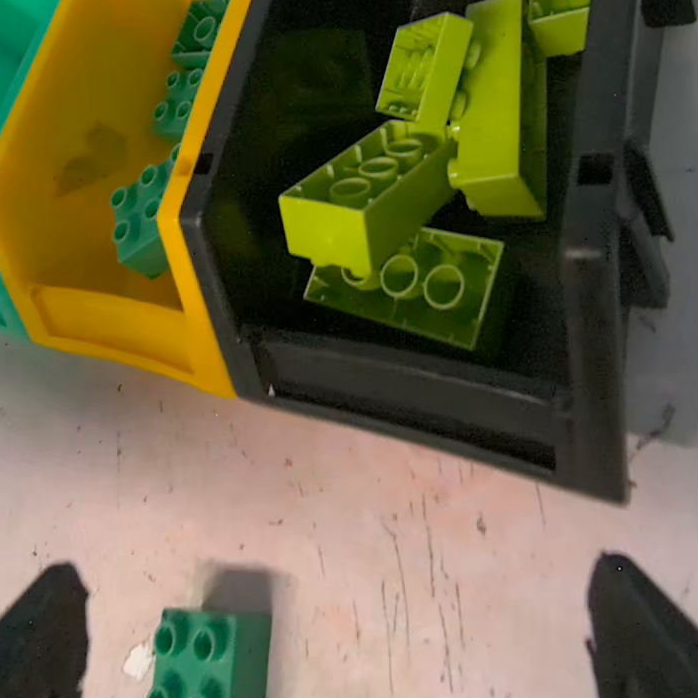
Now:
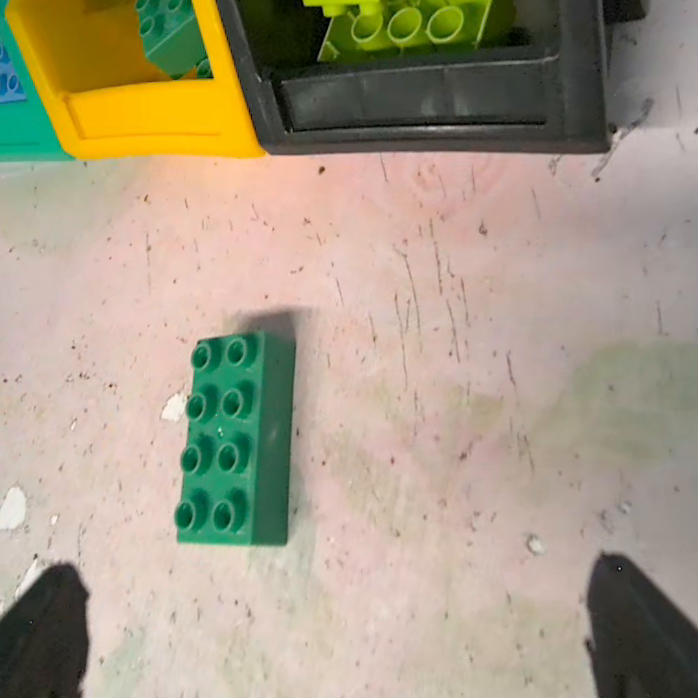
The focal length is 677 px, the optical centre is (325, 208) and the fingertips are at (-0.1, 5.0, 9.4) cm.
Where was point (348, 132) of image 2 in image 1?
[334, 410]
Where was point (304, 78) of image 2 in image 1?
[286, 342]
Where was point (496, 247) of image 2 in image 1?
[496, 553]
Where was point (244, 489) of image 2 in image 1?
out of view
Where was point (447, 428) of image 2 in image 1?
out of view
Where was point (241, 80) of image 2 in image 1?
[217, 333]
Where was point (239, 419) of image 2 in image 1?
out of view
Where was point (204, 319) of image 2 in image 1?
[174, 557]
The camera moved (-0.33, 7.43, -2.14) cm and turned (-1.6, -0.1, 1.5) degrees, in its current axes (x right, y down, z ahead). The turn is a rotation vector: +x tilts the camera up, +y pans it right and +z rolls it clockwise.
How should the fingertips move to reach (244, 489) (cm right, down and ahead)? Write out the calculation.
Match in image 1: out of view, so can't triangulate
Depth by eye: about 21.5 cm
Right of the camera: about -2.6 cm
Down from the camera: about 8.3 cm
Offset = (right, down, depth) - fingertips = (-2.6, 8.3, 21.5) - (-0.1, 5.0, 9.4) = (-2.5, 3.3, 12.1) cm
Between the fingers? no
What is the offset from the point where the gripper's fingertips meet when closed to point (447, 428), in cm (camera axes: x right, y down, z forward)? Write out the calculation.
Match in image 1: out of view, so can't triangulate
Depth by eye: about 20.6 cm
Right of the camera: about 3.7 cm
Down from the camera: about 6.2 cm
Offset = (right, down, depth) - fingertips = (3.7, 6.2, 20.6) - (-0.1, 5.0, 9.4) = (3.8, 1.2, 11.2) cm
Between the fingers? no
